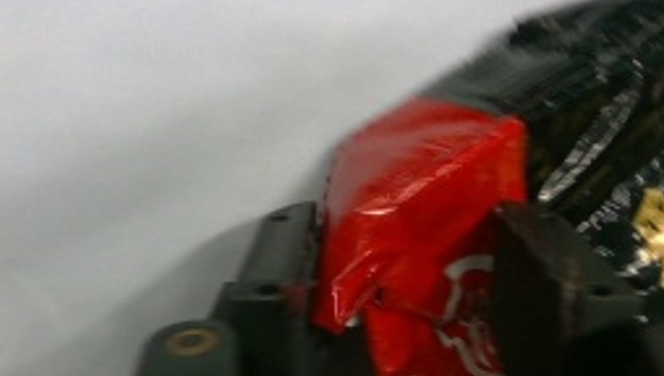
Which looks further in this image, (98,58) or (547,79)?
(98,58)

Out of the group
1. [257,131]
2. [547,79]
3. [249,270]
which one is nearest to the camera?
[249,270]

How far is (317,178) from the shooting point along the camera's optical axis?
0.12 m

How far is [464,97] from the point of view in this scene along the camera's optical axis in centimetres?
10.1

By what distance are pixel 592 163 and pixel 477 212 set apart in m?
0.03

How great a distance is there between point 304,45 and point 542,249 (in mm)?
76

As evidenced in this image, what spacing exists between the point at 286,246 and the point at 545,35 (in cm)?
6.8

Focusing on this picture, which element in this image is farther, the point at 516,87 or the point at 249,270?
the point at 516,87

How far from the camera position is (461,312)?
8.7cm

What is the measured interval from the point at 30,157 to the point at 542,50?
0.10 meters

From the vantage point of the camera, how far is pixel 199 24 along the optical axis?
12.9cm

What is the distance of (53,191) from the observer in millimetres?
110

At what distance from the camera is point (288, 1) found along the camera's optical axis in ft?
0.45

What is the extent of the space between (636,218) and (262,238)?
0.07m

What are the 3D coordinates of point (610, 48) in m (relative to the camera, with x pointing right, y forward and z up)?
(0.056, 0.114, 0.028)

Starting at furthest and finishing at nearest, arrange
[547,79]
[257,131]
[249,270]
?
[257,131]
[547,79]
[249,270]

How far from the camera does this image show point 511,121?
0.296ft

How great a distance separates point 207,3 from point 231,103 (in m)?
0.03

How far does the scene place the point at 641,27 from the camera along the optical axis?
0.382ft

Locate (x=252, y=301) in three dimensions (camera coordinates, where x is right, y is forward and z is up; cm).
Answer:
(-1.0, 7.0, -1.4)

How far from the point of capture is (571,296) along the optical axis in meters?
0.07

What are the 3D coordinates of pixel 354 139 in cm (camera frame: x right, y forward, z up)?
(0.4, 10.8, 0.9)

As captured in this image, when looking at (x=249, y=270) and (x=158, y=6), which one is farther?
(x=158, y=6)
